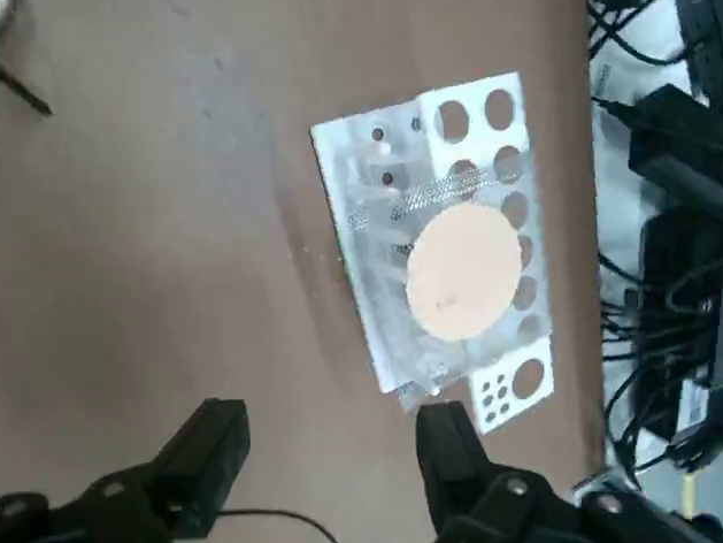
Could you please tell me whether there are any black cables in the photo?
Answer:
Yes, there are.
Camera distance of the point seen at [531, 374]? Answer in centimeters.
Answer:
31.1
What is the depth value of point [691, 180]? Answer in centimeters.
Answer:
40.5
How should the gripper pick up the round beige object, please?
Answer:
Gently, by its opposite edges.
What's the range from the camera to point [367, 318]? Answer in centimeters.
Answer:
35.1
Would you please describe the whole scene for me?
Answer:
A brown tabletop holds a small stack of flat, pale items, including a white piece with round holes, some clear plastic and a round beige disc on top. Two black gripper fingers reach in from the bottom edge. Along the right side, beyond the table, there is a jumble of black cables and dark equipment.
